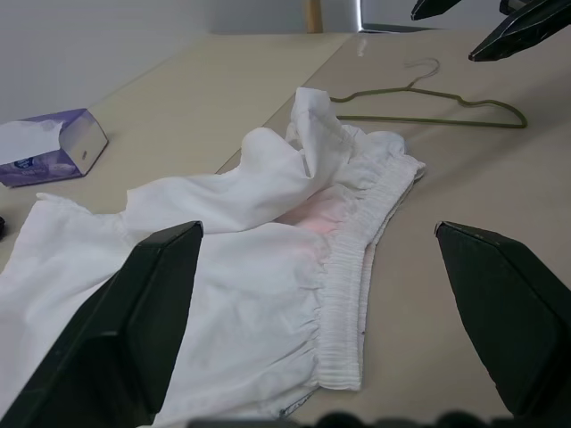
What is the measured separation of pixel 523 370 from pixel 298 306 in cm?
18.8

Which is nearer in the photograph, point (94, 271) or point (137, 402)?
point (137, 402)

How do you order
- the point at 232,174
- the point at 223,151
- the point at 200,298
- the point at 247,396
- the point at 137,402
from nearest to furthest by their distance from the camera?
the point at 137,402
the point at 247,396
the point at 200,298
the point at 232,174
the point at 223,151

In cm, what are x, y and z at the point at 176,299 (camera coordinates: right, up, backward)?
(-2.4, -1.9, -7.9)

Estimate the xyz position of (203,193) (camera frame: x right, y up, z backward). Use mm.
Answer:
(-70, 19, -310)

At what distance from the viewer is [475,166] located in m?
0.33

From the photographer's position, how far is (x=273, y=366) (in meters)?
0.22

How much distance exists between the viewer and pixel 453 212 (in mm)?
292

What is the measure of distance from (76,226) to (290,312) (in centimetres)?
22.1

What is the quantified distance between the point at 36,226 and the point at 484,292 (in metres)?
0.37

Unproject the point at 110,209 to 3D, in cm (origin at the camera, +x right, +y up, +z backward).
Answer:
(-19.4, 0.6, -39.2)

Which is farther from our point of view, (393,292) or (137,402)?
(393,292)

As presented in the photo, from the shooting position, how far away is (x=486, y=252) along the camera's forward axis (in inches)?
3.10

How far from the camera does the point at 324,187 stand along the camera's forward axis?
32.6 centimetres

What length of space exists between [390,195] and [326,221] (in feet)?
0.20

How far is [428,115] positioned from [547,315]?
1.331 feet

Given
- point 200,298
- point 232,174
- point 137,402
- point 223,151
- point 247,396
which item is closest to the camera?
point 137,402

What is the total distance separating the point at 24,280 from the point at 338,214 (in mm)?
296

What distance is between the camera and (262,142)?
295 mm

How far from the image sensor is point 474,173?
325 millimetres

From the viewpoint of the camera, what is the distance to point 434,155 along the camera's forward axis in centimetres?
36.0

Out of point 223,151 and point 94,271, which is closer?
point 94,271

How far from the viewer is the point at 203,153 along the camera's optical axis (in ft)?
1.46
